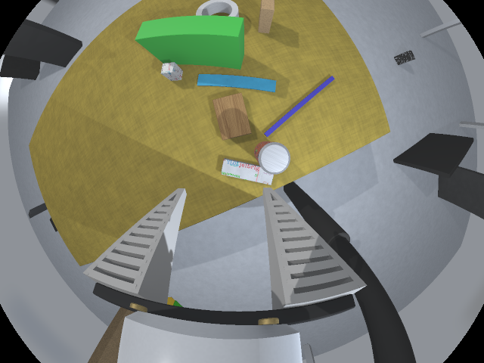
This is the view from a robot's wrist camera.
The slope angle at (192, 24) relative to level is 0 degrees.
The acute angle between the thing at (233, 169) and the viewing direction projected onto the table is 82 degrees.
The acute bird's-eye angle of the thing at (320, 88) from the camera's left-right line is 43 degrees.
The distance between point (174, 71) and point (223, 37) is 15.3 cm.
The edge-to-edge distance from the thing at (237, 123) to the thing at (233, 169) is 4.2 cm.
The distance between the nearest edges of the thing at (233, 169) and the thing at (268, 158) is 0.7 cm.
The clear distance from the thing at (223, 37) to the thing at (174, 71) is 1.9 cm.
